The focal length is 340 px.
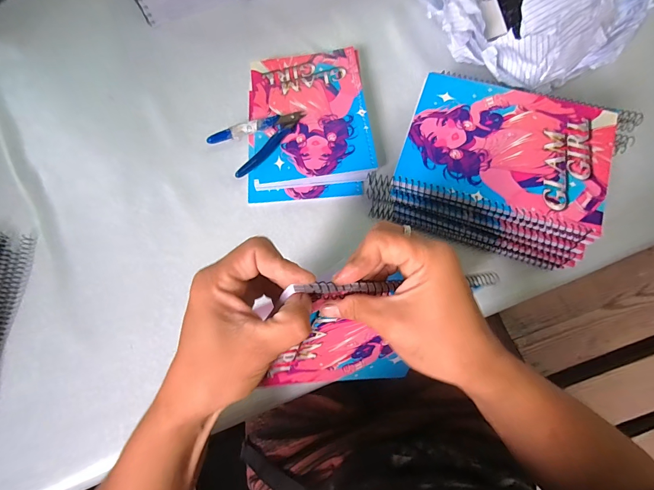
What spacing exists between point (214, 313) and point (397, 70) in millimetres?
457

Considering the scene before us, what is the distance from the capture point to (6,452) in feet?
1.126

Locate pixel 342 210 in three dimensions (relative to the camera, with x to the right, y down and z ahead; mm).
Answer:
(18, -43, 423)

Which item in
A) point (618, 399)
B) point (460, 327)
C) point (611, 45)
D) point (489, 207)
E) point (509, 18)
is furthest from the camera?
point (618, 399)

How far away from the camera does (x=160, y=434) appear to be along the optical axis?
0.196 metres

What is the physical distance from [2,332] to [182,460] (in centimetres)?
33.5

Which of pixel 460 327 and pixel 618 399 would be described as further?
pixel 618 399

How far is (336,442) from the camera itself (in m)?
0.430

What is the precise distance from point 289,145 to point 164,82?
9.37 inches

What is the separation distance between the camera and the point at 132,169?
1.495ft

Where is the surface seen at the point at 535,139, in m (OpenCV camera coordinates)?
(0.213, -0.108, 0.354)

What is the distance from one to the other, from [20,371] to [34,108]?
38.5 centimetres

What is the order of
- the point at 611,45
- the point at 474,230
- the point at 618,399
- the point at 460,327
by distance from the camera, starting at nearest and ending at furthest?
the point at 460,327 < the point at 474,230 < the point at 611,45 < the point at 618,399

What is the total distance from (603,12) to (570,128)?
0.516ft

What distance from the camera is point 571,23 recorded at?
39.2cm

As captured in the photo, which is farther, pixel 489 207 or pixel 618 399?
pixel 618 399

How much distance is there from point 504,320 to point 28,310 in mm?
1067

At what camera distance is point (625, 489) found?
9.08 inches

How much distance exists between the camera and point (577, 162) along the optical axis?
1.122ft

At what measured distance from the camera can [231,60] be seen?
513 mm

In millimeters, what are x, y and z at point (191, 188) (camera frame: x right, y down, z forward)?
(-181, -75, 444)

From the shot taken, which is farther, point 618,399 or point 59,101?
point 618,399

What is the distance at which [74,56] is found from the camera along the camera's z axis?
0.542 metres
